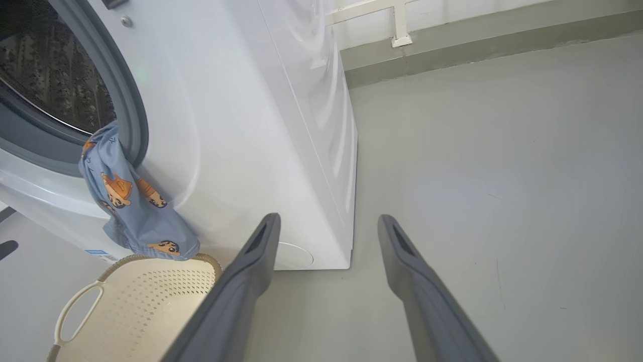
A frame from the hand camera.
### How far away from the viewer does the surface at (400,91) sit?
779 millimeters

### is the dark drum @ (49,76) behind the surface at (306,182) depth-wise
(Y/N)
Y

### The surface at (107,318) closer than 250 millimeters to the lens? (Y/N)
N

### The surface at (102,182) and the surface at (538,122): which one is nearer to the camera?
The surface at (102,182)

